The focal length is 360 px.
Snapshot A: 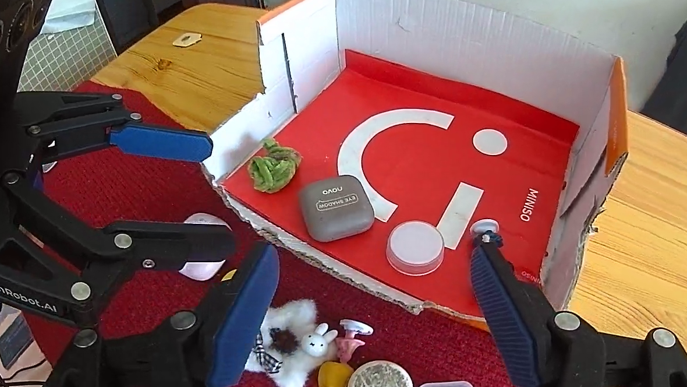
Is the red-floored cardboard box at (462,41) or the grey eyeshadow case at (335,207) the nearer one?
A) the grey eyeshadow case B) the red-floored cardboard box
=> A
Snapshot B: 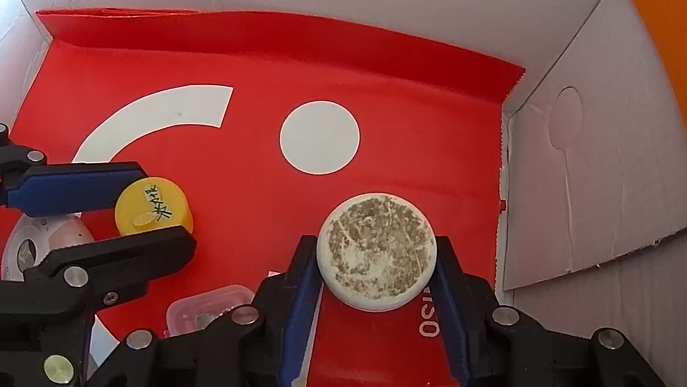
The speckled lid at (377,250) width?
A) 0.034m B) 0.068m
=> A
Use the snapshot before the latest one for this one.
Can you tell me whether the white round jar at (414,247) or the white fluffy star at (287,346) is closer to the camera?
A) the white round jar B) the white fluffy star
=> B
